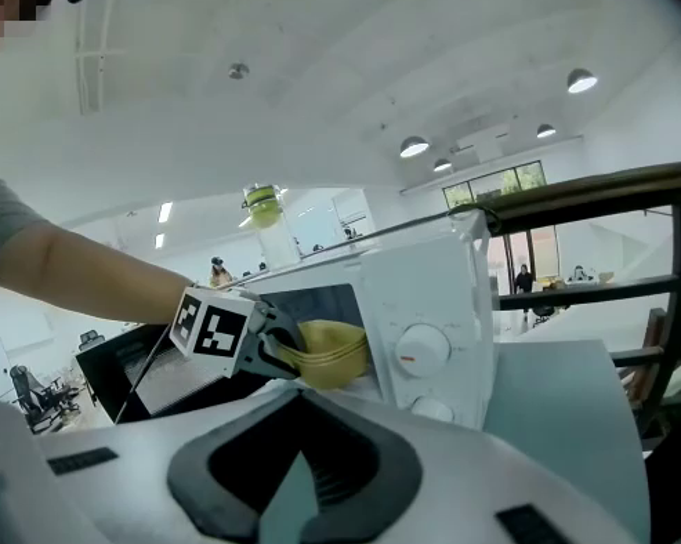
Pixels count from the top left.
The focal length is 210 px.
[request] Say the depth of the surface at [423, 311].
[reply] The depth of the surface at [423, 311] is 6.0 in.
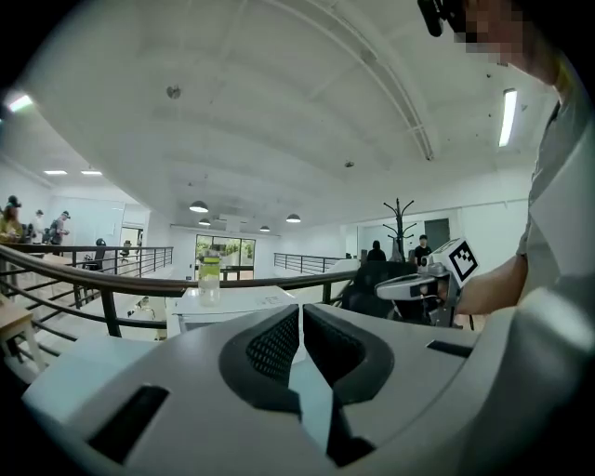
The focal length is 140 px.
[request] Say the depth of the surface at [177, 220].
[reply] The depth of the surface at [177, 220] is 200.1 in.
